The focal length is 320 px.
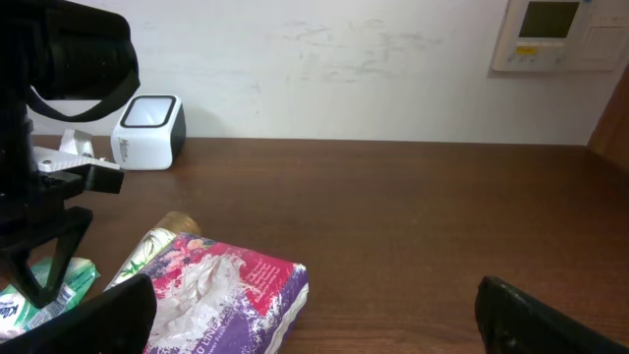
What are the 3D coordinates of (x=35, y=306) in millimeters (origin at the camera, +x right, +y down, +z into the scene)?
(-209, 99, 240)

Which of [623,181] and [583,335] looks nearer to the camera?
[583,335]

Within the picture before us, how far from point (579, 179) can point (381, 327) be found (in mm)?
470

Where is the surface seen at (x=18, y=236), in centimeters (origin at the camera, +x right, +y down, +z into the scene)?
(-19.2, 4.0, 20.7)

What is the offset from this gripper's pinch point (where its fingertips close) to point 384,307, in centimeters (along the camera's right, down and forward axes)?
(6.8, 8.7, 20.0)

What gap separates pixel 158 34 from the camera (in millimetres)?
539

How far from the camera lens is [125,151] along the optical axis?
0.487m

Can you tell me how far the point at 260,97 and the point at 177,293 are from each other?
1.397ft

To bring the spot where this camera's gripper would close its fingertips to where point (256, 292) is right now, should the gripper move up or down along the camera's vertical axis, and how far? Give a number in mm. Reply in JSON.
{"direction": "down", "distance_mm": 51}

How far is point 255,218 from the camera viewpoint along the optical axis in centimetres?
40.8

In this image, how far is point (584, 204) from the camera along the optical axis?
1.496 ft

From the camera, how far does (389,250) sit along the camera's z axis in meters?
0.362

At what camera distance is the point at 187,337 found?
0.198 meters

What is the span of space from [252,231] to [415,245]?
19.3 centimetres

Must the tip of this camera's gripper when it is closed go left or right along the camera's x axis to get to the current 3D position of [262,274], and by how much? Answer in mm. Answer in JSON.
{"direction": "left", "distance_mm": 38}

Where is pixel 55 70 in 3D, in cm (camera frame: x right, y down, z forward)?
(-17.3, -7.1, 21.3)

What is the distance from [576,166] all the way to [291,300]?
1.945 ft

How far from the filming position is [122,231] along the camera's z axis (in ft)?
1.242

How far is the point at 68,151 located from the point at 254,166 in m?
0.264

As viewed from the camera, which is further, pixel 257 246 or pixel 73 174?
pixel 257 246

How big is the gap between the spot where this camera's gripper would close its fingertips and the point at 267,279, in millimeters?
162

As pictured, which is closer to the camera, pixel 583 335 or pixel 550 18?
pixel 583 335

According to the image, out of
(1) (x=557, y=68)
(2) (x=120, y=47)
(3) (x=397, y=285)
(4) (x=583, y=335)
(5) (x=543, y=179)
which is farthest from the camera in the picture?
(1) (x=557, y=68)

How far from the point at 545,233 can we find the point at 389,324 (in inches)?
10.19

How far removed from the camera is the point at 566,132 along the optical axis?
0.635 meters

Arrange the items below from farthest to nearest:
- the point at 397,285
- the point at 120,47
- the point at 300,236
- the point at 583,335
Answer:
the point at 300,236 > the point at 397,285 > the point at 120,47 > the point at 583,335

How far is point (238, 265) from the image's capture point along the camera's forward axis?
0.253 m
